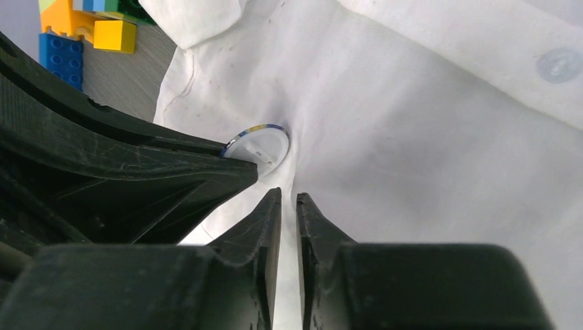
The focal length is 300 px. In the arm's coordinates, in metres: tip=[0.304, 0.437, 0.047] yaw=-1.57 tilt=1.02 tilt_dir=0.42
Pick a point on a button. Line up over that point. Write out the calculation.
Button: at (559, 64)
Spot straight below the gripper: (306, 196)
Gap right in the image: about 0.107 m
Gap up in the image: about 0.054 m
Image right, in the arm's axes = (cos(yaw), sin(yaw)) = (cos(-1.57), sin(-1.57)) = (0.001, -1.000)
Image up, in the arm's axes = (-sin(yaw), cos(yaw)) = (1.000, 0.001)
Move = gap right * image right + gap up * image up = 0.107 * (0.001, -1.000) + 0.054 * (1.000, 0.001) = (0.054, -0.107) m
New position = tip + move = (0.304, 0.437) + (0.054, -0.107) = (0.358, 0.330) m
Distance to move = sqrt(0.054^2 + (-0.107)^2) = 0.120 m
Lined up to begin with (within 0.02 m)? 0.120 >= 0.02, so no
